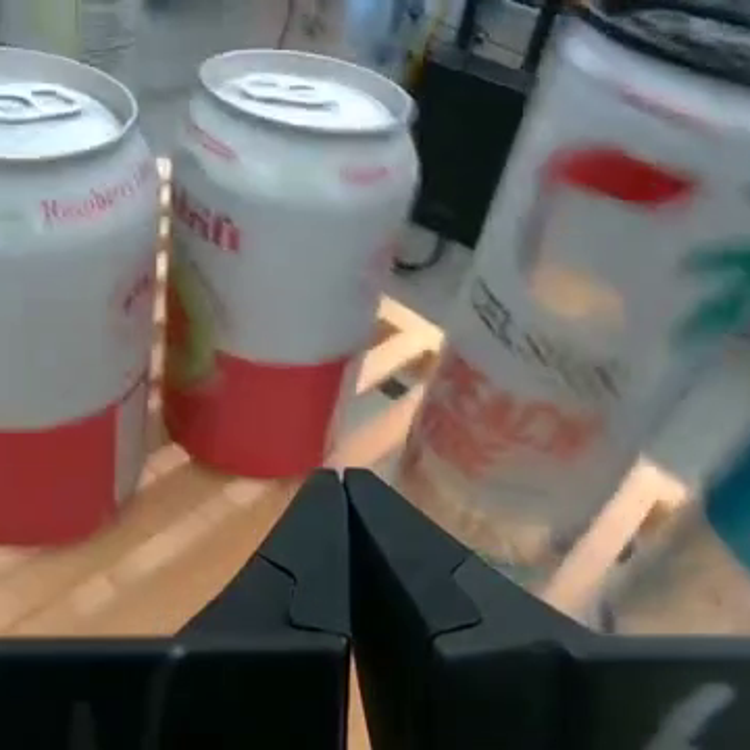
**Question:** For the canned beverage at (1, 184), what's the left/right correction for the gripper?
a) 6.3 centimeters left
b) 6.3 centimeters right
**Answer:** a) 6.3 centimeters left

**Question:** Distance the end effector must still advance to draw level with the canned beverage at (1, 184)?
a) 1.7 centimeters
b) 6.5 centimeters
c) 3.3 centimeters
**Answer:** c) 3.3 centimeters

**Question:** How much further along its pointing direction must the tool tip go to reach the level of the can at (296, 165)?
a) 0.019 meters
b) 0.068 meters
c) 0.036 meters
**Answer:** b) 0.068 meters

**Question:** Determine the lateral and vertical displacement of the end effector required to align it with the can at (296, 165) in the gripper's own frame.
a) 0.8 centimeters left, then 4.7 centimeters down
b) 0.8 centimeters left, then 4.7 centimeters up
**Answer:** b) 0.8 centimeters left, then 4.7 centimeters up

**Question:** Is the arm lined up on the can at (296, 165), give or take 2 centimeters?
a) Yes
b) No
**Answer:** b) No

